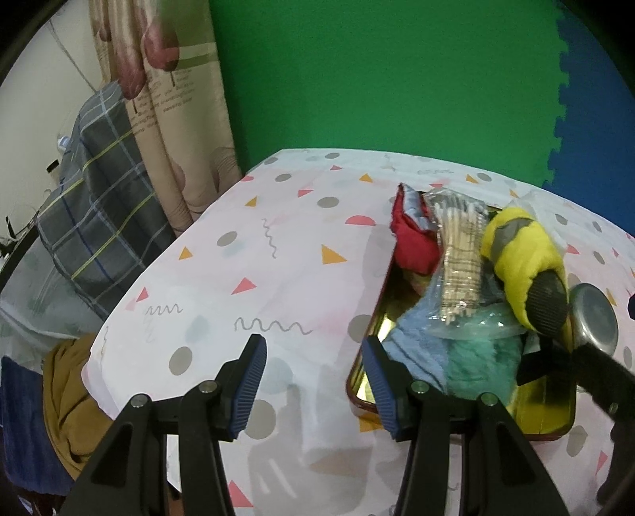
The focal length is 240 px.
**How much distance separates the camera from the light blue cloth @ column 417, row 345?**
0.151 m

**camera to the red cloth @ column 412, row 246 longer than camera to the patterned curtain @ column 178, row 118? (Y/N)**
N

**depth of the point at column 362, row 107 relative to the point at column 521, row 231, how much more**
0.301 m

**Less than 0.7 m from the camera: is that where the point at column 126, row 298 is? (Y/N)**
Y

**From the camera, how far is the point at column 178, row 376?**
0.195 m

